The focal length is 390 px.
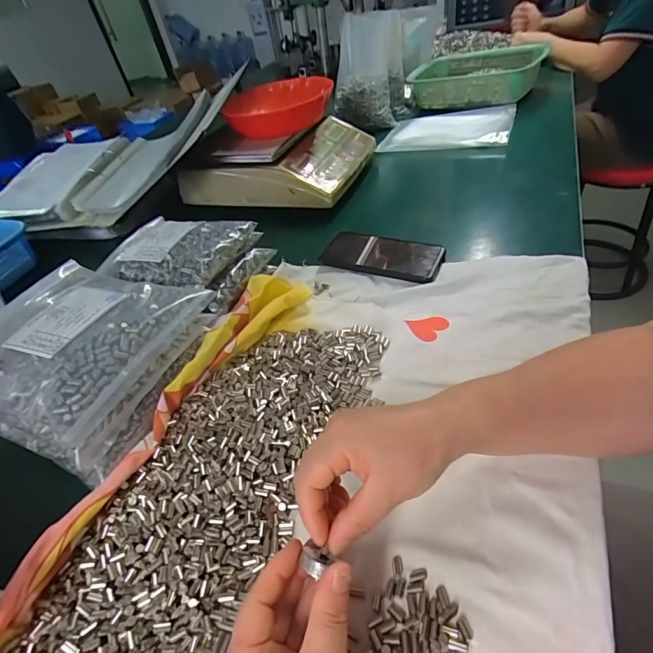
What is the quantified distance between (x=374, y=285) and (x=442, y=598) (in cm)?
35.0

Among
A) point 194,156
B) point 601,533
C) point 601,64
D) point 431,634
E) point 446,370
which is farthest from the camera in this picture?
point 601,64

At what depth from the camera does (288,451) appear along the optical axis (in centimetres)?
34.7

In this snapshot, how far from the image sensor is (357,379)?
40.4 cm

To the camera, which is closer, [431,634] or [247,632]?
[247,632]

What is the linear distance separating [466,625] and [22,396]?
37.6 cm

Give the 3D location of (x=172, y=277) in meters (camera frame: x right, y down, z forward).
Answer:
(-0.176, -0.056, 0.450)

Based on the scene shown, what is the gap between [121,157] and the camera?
2.880 feet

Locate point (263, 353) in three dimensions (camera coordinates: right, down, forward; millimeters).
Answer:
(-71, 31, 446)

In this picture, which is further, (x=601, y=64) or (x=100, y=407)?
(x=601, y=64)

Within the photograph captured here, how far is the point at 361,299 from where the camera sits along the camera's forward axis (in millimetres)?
495

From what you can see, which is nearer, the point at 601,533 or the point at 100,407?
the point at 601,533

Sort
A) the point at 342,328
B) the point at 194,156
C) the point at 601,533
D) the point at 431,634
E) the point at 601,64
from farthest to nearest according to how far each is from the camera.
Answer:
the point at 601,64
the point at 194,156
the point at 342,328
the point at 601,533
the point at 431,634

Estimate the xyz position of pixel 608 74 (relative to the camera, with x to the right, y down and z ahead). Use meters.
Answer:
(0.665, -0.595, 0.931)

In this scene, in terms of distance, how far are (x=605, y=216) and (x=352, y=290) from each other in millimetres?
1526

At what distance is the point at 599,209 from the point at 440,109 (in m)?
0.971

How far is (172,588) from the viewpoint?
0.282 metres

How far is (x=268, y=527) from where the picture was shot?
12.10 inches

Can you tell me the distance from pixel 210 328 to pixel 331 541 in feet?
0.876

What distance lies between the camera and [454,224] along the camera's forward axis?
61.0 centimetres

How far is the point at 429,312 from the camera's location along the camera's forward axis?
45.8 cm

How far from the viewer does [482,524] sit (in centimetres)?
28.9

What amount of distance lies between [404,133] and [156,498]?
85.1 centimetres
